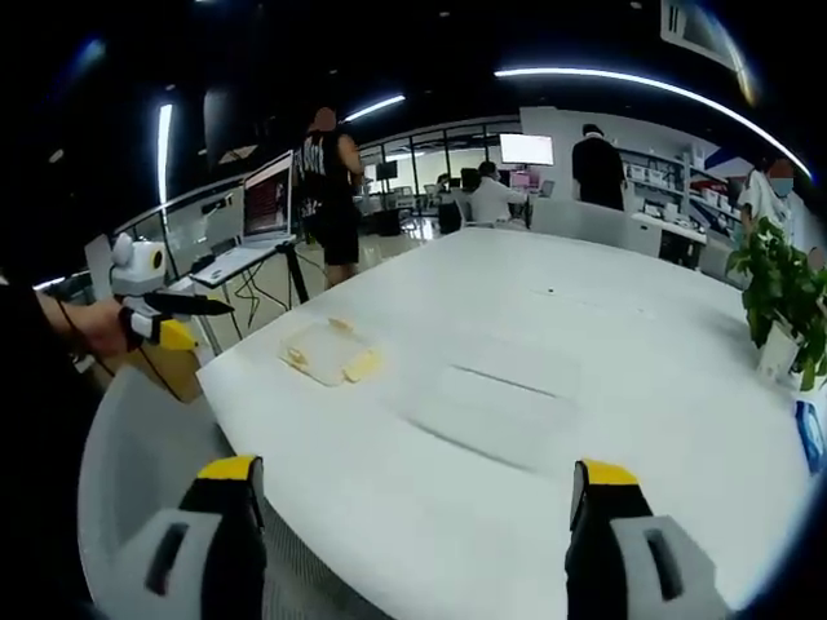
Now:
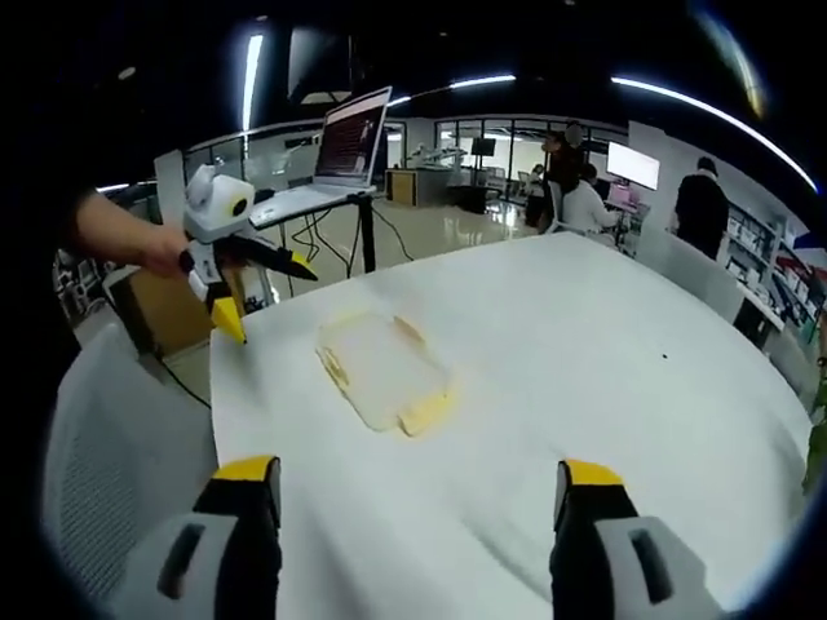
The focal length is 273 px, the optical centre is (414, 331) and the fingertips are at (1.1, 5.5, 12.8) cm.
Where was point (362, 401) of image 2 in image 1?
[318, 372]
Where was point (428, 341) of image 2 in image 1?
[356, 328]
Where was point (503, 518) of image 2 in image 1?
[430, 412]
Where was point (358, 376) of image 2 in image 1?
[313, 359]
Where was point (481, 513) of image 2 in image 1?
[414, 413]
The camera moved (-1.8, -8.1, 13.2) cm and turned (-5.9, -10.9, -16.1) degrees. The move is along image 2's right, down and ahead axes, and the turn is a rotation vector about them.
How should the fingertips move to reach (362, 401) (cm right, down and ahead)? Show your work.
Match in image 1: (318, 372)
Lens distortion: small
Corrected for the turn = (318, 372) rotated by (5.9, 10.9, 16.1) degrees = (370, 323)
Disparity in y = 323 - 401 = -78 px
Pixels from centre = 323 - 331 = -8 px
Depth = (focal length * move down - pixels from centre * move ahead) / disparity = (273 * (-8.1) - (-8) * 13.2) / (-78) = (-2211.3 - (-105.6)) / (-78) = -2105.7 / (-78) = 27.0 cm
Right of the camera ≈ -5.4 cm
Down from the camera ≈ 7.1 cm
From the fingertips = (right, down, depth) - fingertips = (-5.4, 7.1, 27.0) - (1.1, 5.5, 12.8) = (-6.5, 1.6, 14.2) cm
Between the fingers? no
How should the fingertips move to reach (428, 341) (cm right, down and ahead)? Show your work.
Match in image 1: (356, 328)
Lens distortion: small
Corrected for the turn = (356, 328) rotated by (5.9, 10.9, 16.1) degrees = (415, 292)
Disparity in y = 292 - 341 = -49 px
Pixels from centre = 292 - 331 = -39 px
Depth = (focal length * move down - pixels from centre * move ahead) / disparity = (273 * (-8.1) - (-39) * 13.2) / (-49) = (-2211.3 - (-514.8)) / (-49) = -1696.5 / (-49) = 34.6 cm
Right of the camera = (x - centre x) * depth / focal length = (428 - 414) * 34.6 / 273 = 1.8 cm
Down from the camera = (y - centre y) * depth / focal length = (341 - 331) * 34.6 / 273 = 1.3 cm
From the fingertips = (right, down, depth) - fingertips = (1.8, 1.3, 34.6) - (1.1, 5.5, 12.8) = (0.7, -4.2, 21.8) cm
Between the fingers? no
